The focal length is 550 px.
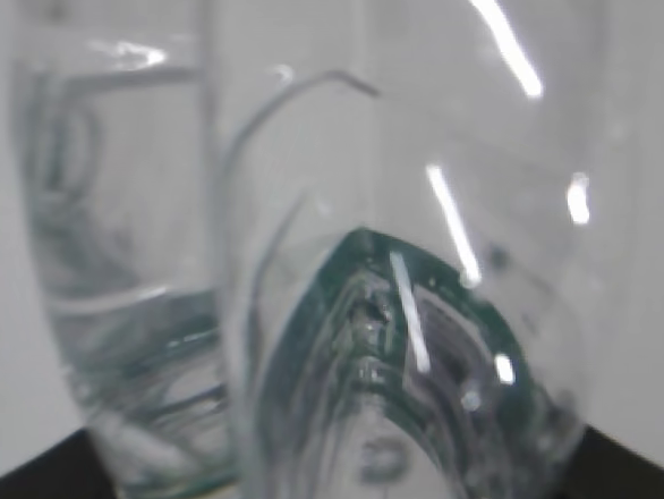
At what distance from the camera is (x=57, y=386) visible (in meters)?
0.393

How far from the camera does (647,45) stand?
0.313 metres

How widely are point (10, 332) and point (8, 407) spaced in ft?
0.152

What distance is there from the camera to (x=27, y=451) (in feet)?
1.202

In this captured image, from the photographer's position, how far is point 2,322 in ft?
1.111

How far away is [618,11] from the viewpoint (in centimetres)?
31.7

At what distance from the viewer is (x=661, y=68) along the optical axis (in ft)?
1.022

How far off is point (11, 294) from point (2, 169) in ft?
0.249

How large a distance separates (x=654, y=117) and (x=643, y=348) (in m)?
0.129

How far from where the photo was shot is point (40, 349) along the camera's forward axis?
37.1cm

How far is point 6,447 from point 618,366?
0.366m

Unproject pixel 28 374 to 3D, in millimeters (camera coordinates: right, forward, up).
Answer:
(-195, 364, -80)

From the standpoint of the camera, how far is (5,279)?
0.338 meters

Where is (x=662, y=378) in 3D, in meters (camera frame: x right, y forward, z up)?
(0.183, 0.313, -0.071)
